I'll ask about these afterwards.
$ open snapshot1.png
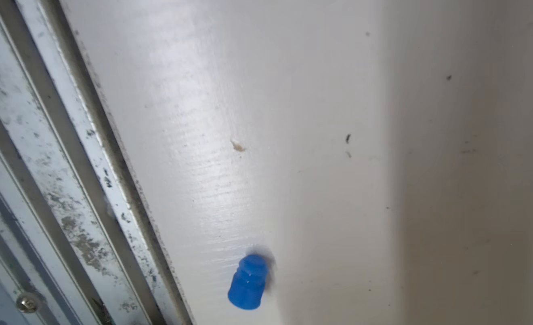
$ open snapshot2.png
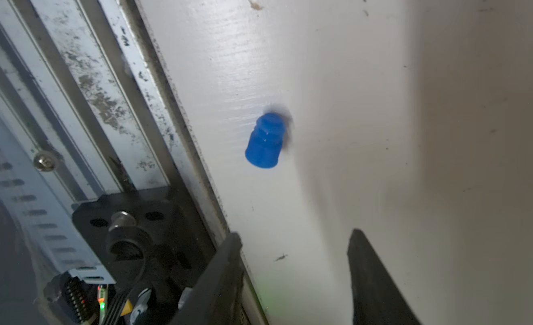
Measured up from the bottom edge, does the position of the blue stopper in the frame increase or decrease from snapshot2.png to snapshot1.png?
Decrease
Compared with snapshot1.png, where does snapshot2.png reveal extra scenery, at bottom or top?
Bottom
